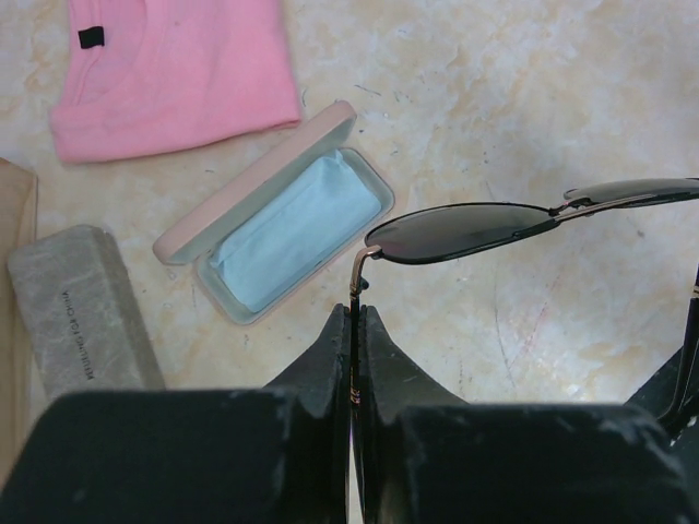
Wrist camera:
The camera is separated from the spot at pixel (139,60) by 35 centimetres.
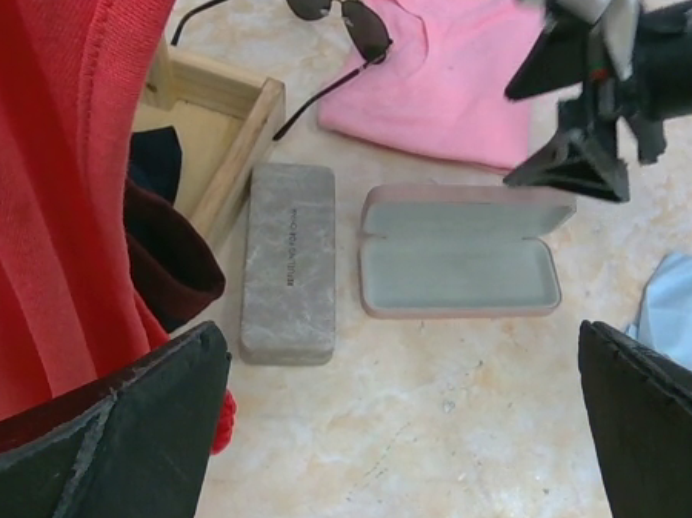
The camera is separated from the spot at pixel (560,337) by 47 centimetres.
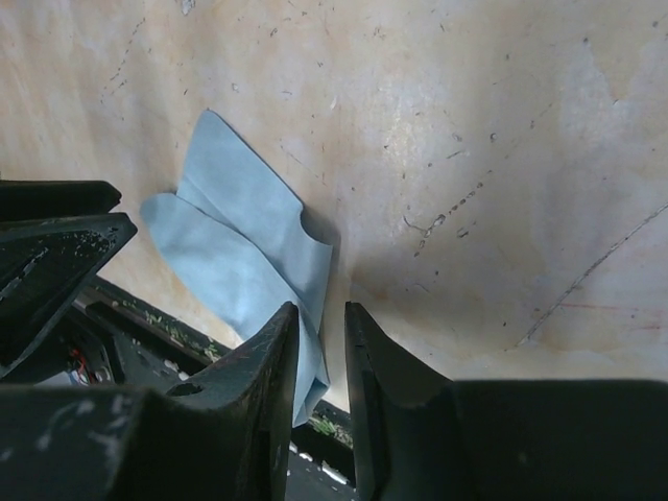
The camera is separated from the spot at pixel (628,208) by 9 centimetres.
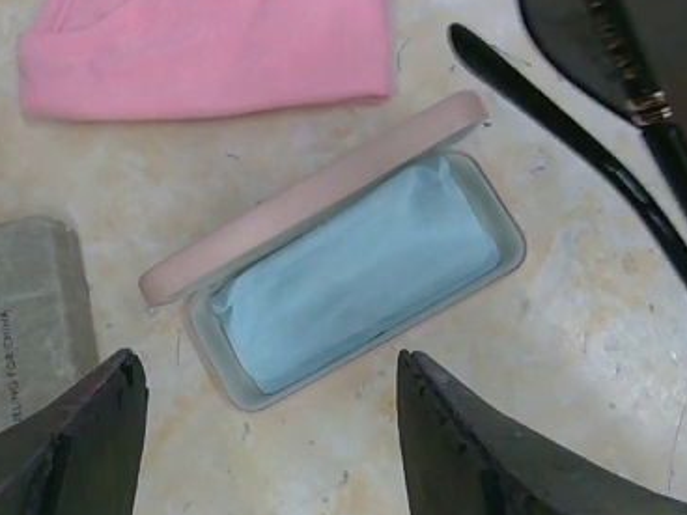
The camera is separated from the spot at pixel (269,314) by 36 centimetres.
